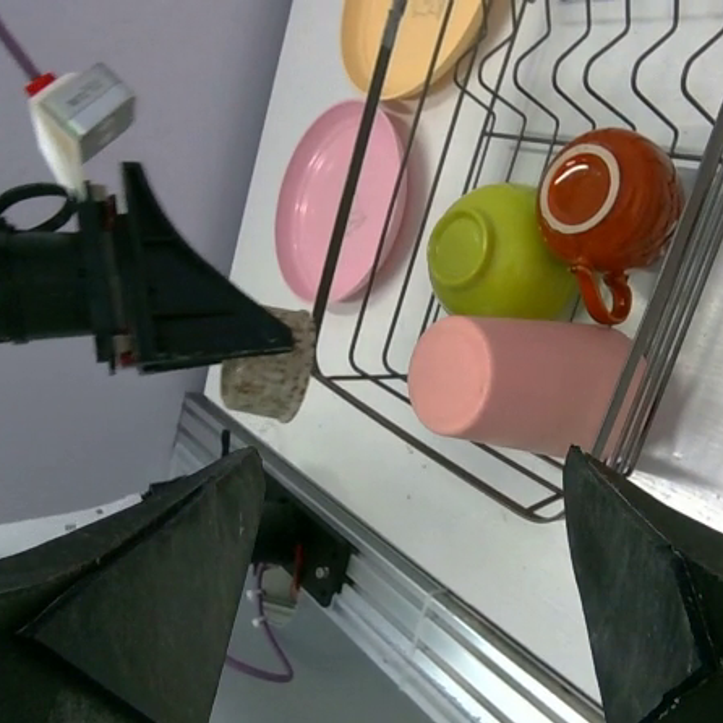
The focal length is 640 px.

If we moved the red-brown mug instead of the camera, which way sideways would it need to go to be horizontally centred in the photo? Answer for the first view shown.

left

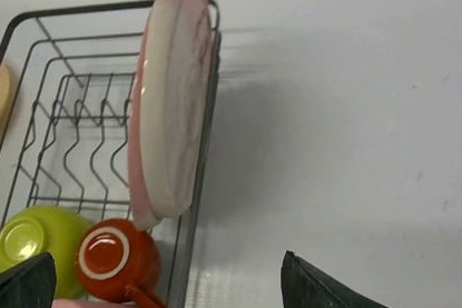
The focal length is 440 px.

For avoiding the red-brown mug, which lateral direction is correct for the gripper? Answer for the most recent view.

right

